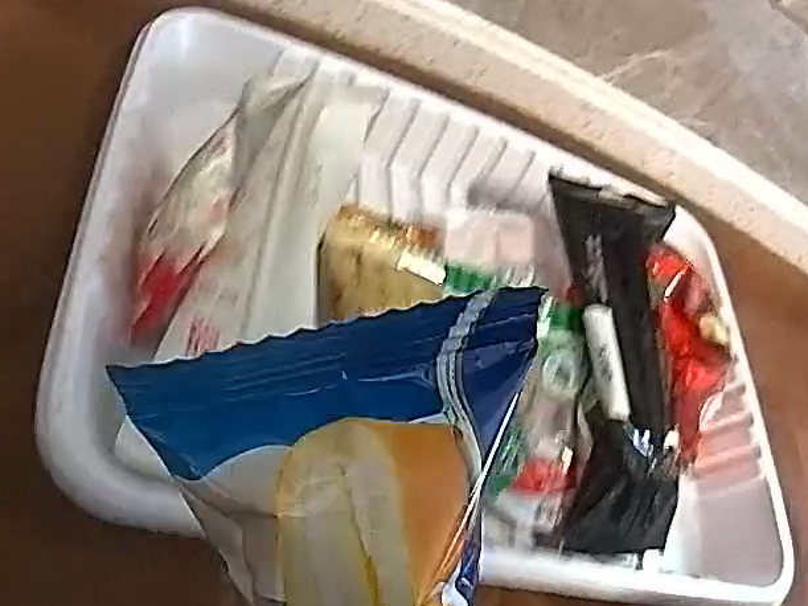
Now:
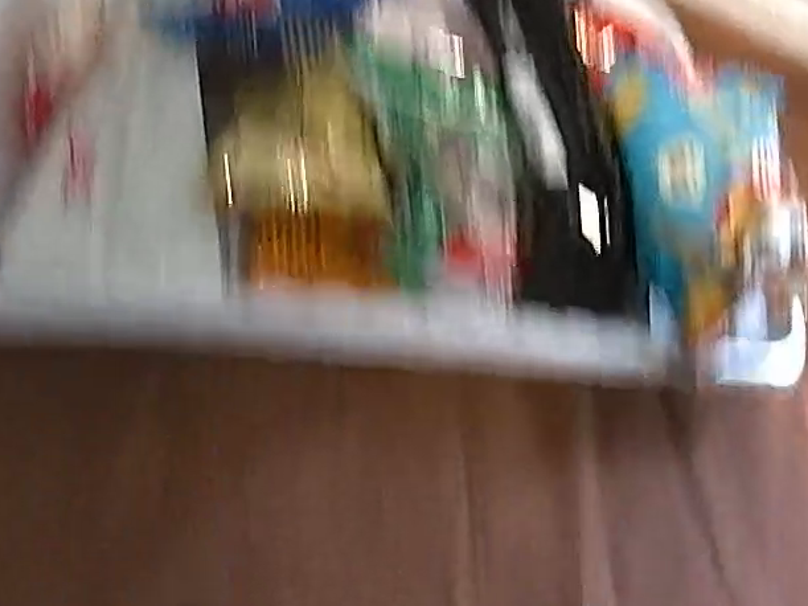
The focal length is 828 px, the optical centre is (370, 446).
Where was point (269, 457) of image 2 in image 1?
out of view
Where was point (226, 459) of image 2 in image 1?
out of view
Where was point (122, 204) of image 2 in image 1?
hidden
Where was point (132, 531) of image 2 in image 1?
out of view
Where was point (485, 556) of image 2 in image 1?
out of view
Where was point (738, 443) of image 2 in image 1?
out of view
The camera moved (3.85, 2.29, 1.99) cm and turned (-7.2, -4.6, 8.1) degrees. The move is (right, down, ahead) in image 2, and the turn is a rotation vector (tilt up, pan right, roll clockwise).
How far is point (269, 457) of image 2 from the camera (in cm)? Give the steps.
In image 1: out of view, so can't triangulate
Depth by eye: about 19.9 cm
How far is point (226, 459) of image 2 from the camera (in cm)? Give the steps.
In image 1: out of view, so can't triangulate
Depth by eye: about 19.5 cm
